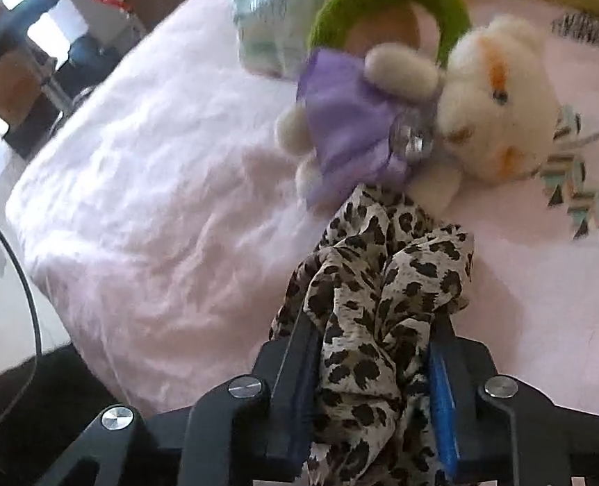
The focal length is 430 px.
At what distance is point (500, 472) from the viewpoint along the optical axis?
0.209ft

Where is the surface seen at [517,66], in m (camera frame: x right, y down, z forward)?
(0.073, -0.060, 0.123)

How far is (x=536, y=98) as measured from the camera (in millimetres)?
124

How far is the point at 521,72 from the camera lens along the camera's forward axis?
123mm

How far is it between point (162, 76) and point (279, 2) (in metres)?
0.11

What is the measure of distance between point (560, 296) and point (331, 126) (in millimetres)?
99

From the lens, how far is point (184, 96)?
9.52 inches

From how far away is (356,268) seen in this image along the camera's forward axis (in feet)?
0.38

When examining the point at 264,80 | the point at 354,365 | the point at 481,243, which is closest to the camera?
the point at 354,365

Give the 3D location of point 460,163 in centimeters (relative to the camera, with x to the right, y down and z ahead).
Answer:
(5.6, -2.8, 14.2)

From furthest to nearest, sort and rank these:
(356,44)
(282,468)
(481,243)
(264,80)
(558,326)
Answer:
(264,80) → (356,44) → (481,243) → (558,326) → (282,468)

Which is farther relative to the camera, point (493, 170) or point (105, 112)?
point (105, 112)

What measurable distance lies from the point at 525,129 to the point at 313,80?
0.253 feet

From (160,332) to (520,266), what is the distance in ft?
0.46

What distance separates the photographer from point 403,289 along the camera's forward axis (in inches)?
4.33

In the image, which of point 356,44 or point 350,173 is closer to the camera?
point 350,173

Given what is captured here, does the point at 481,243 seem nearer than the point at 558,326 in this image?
No

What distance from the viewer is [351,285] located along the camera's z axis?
112mm

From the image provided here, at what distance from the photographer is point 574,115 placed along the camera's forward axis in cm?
15.2

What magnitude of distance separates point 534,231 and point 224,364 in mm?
124

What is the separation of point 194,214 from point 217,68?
10.4 centimetres

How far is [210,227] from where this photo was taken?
0.19 metres

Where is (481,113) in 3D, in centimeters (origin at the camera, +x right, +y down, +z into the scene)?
(5.8, -4.2, 12.6)
